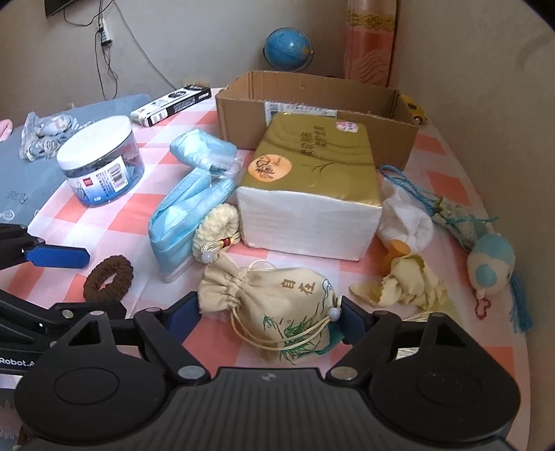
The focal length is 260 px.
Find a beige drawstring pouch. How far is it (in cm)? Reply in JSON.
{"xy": [286, 312], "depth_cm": 12.6}
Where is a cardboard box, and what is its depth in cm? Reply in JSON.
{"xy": [270, 86], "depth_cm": 34.6}
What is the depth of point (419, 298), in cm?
15.3
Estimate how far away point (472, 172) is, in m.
0.270
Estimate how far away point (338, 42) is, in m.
0.921
